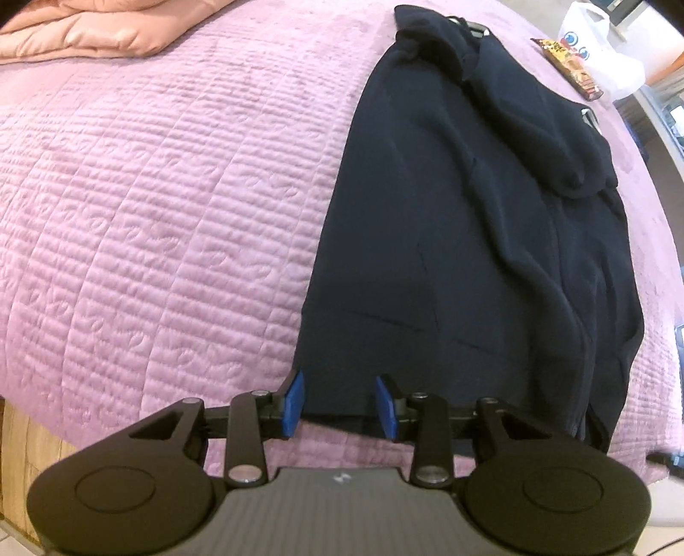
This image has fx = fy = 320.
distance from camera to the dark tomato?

This photo doesn't show any dark tomato.

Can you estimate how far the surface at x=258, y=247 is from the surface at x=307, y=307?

5.7 cm

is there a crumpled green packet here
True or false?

false

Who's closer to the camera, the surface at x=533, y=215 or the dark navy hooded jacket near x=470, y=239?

the dark navy hooded jacket near x=470, y=239

